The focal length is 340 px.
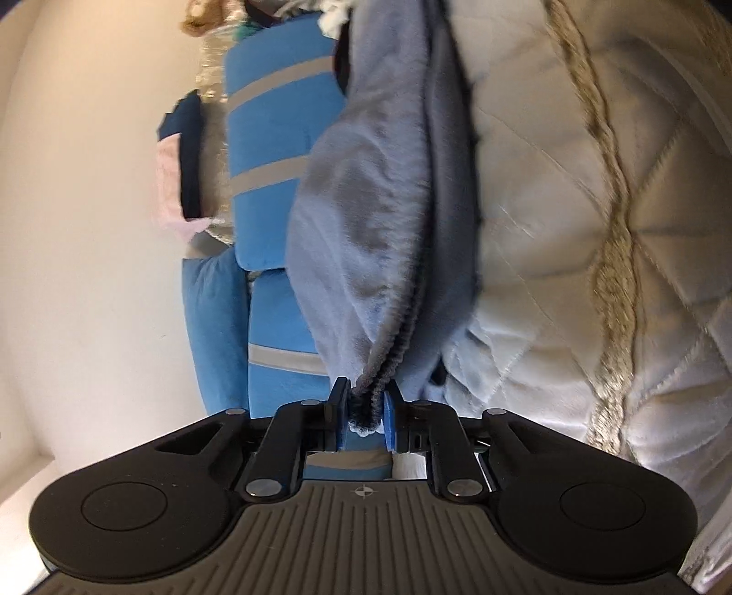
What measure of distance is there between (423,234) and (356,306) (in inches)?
2.40

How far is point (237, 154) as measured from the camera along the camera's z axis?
66.0cm

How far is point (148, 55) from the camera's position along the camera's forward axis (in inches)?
31.98

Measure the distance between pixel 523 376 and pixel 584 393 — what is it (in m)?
0.03

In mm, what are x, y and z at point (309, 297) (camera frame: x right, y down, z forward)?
(-43, -10, 272)

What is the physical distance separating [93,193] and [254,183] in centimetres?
83.5

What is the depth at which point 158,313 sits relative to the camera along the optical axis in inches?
39.84

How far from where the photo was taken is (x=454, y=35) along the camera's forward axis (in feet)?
0.42

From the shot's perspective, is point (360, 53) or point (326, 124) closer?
point (360, 53)

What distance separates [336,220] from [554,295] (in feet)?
0.42

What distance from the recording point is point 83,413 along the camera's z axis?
3.596ft

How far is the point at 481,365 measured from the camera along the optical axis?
0.532ft

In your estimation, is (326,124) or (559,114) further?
(326,124)

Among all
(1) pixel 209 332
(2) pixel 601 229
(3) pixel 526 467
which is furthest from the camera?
(1) pixel 209 332

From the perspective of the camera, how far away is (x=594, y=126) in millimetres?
75

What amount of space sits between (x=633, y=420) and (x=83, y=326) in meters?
1.52

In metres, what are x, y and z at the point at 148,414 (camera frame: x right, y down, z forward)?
(-0.835, 0.406, 1.091)

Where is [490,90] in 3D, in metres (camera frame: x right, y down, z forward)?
(0.054, -0.094, 0.117)

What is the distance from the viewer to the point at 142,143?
2.899 feet

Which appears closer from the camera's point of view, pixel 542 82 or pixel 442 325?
pixel 542 82

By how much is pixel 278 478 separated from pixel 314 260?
0.646ft

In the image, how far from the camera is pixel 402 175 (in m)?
0.15

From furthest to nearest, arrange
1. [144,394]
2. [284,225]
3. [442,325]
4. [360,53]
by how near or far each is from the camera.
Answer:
1. [144,394]
2. [284,225]
3. [360,53]
4. [442,325]
